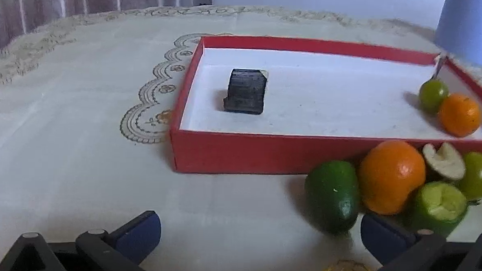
Input: How far from the camera would you say the blue electric kettle seen at column 474, row 12 is? Use metres. No need to be exact. Answer in a sentence.
Output: The camera's distance to the blue electric kettle seen at column 474, row 12 comes out to 0.44 m.
Input: If you measured from the camera, would the red tray seen at column 254, row 159 or the small green fruit seen at column 433, row 93 be closer? Answer in a sentence.
Output: From the camera's viewpoint, the closer of the red tray seen at column 254, row 159 and the small green fruit seen at column 433, row 93 is the red tray.
Input: How wide should I open the fingers to get around the avocado seen at column 331, row 196? Use metres. No need to be exact. Answer in a sentence.
Output: The real-world width of the avocado seen at column 331, row 196 is close to 0.03 m.
Input: For my depth test, please say which of the small orange seen at column 459, row 115 and the avocado seen at column 331, row 196 is the farther object. Answer in a sentence.
Output: Given the small orange seen at column 459, row 115 and the avocado seen at column 331, row 196, the farther one from the lens is the small orange.
